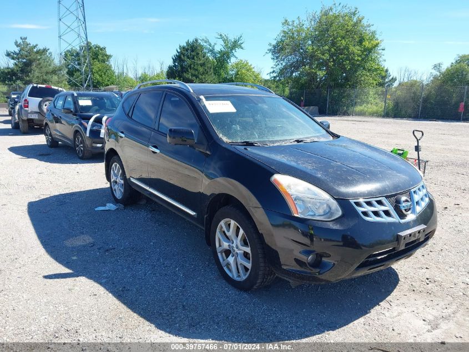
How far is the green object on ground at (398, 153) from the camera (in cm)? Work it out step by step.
Edges: (390, 150), (407, 156)
Actual size ~ 29.6 cm
Size in pixels = sqrt((407 - 390)**2 + (156 - 150)**2) = 18 px
Focal length ~ 370 px
Distance from the camera = focal length * actual size / size in pixels = 370 * 29.6 / 18 = 608.4 cm
